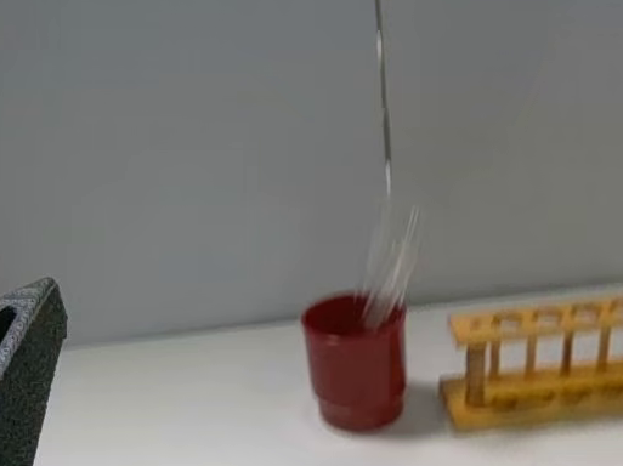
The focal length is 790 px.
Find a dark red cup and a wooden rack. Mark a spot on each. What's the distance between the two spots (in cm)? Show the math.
Dark red cup: at (355, 353), depth ≈ 58.3 cm
Wooden rack: at (565, 387), depth ≈ 60.7 cm
Offset in the image plane ≈ 16.7 cm
Depth offset = 60.7 - 58.3 = 2.4 cm
Distance = sqrt(offset in the image plane^2 + depth offset^2) = sqrt(16.7^2 + 2.4^2) = 16.9 cm
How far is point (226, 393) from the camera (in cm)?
67.8
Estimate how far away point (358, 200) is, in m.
0.749
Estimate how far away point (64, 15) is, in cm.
66.3
